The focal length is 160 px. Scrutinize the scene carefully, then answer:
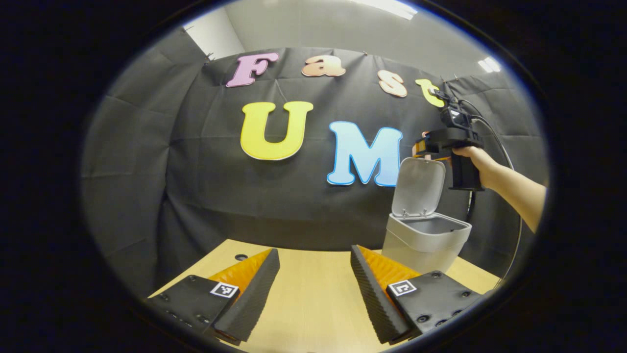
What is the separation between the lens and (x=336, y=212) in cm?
66.7

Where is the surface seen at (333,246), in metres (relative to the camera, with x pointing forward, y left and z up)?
(0.680, -0.100, -0.351)

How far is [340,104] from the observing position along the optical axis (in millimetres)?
628

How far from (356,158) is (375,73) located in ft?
1.87

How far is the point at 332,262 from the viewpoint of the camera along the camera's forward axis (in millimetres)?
607

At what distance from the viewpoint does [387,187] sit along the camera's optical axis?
0.65 meters

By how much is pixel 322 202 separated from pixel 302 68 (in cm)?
75.9

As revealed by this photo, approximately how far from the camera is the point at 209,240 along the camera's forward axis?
2.230 ft

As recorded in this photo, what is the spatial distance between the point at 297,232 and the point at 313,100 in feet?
2.24

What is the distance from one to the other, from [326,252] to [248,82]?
106.1 centimetres

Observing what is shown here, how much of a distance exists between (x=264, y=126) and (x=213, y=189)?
0.42 m

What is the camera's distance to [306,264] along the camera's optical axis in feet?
1.93

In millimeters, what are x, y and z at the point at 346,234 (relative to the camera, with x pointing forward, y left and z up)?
(674, -156, -275)

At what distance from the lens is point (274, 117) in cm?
63.2

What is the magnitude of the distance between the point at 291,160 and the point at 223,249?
0.58 metres

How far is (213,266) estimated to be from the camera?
0.44 meters

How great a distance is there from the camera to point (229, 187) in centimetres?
65.2

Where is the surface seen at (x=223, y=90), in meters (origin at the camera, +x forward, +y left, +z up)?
(0.617, 0.487, 0.561)
